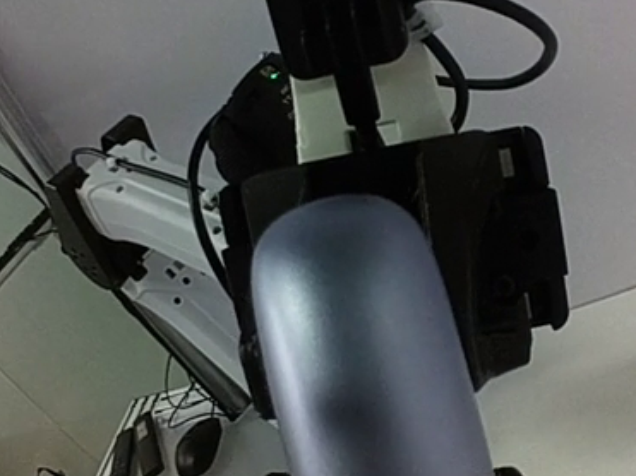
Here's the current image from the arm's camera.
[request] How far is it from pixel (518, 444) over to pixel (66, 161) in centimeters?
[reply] 60.4
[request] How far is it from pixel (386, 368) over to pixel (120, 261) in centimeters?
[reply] 42.3
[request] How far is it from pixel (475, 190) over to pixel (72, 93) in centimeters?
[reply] 60.5
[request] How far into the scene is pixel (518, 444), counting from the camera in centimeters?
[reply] 54.4
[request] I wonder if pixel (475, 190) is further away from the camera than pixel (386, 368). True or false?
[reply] True
